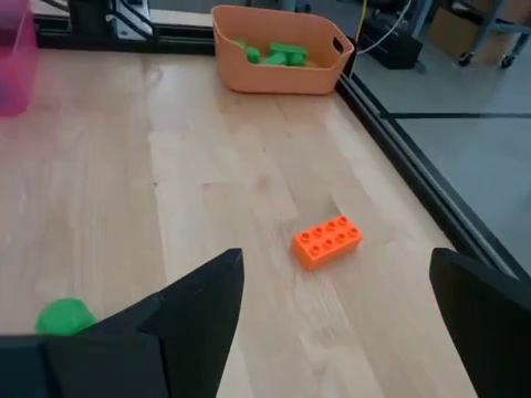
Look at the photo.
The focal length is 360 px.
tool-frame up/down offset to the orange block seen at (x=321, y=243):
down 3.9 inches
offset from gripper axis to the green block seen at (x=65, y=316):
left 6.4 inches, down 3.7 inches
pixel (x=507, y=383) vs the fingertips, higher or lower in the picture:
lower
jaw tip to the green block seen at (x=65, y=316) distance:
8.1 inches
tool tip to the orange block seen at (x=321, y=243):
8.8 inches
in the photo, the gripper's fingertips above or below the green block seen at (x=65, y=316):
above
